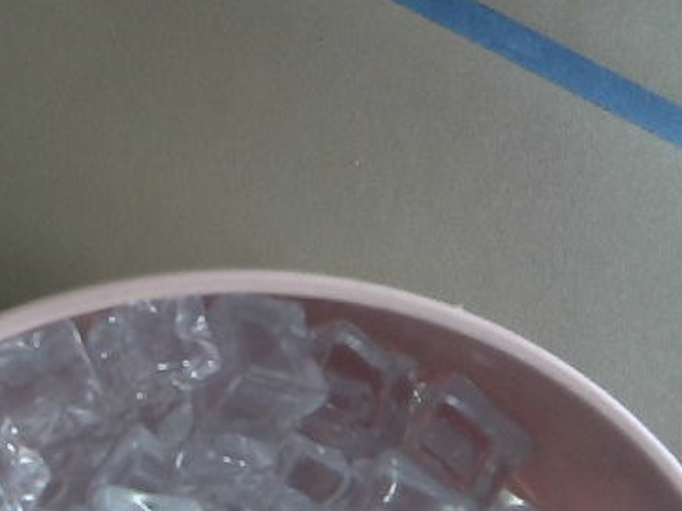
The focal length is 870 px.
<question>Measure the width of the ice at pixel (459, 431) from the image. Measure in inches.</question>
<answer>Something like 0.7 in.</answer>
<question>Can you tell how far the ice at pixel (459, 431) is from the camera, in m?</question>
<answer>Maybe 0.189 m.</answer>
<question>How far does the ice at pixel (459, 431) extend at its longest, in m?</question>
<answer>About 0.025 m.</answer>
